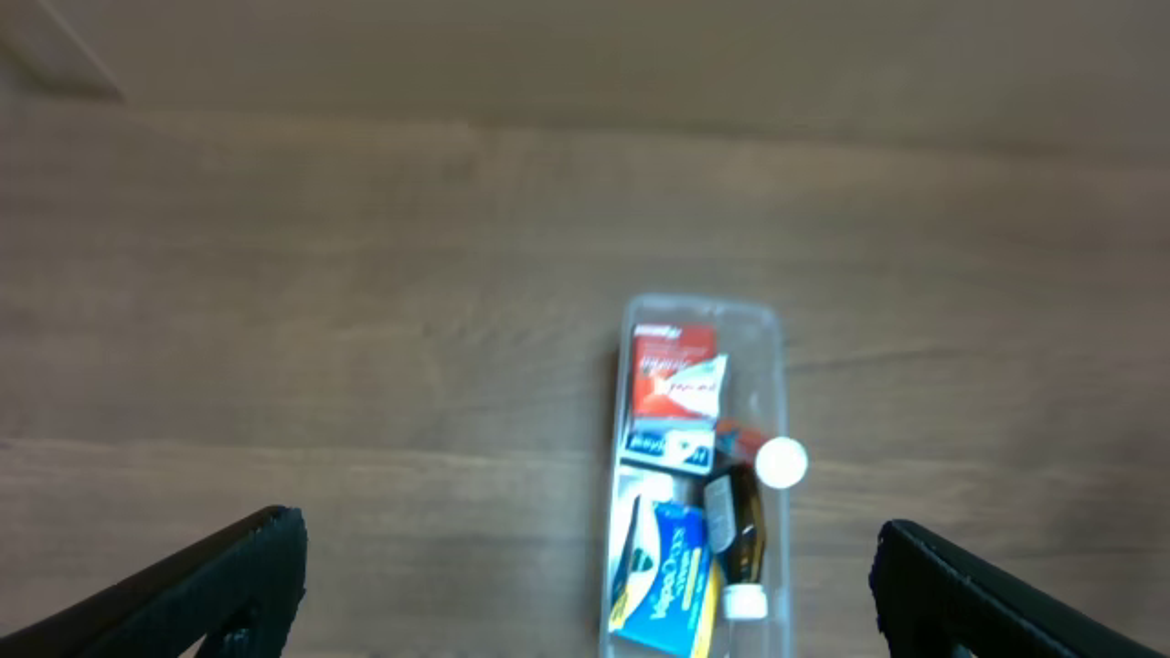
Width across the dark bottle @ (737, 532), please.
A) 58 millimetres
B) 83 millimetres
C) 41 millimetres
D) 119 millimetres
C
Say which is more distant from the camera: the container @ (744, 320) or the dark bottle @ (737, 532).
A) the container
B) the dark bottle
A
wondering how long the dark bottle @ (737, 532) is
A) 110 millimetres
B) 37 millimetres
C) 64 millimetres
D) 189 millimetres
A
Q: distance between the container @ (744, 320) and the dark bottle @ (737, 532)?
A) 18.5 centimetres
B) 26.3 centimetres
A
